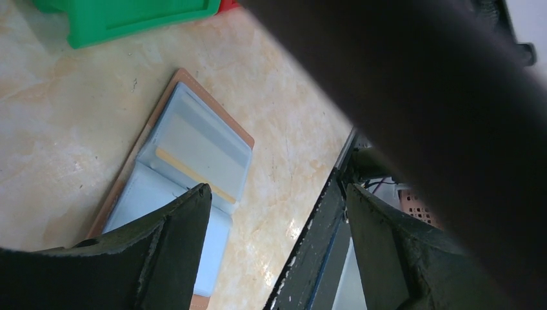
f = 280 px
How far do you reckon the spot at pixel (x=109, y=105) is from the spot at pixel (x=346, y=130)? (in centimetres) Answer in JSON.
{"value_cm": 45.9}

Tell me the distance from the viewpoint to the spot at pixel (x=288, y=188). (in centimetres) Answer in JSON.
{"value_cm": 34.2}

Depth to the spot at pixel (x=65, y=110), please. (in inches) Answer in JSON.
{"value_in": 6.0}

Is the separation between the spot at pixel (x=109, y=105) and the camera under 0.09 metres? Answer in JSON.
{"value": false}

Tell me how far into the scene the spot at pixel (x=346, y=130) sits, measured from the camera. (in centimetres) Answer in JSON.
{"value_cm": 56.2}

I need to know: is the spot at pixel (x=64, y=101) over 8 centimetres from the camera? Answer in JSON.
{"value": true}

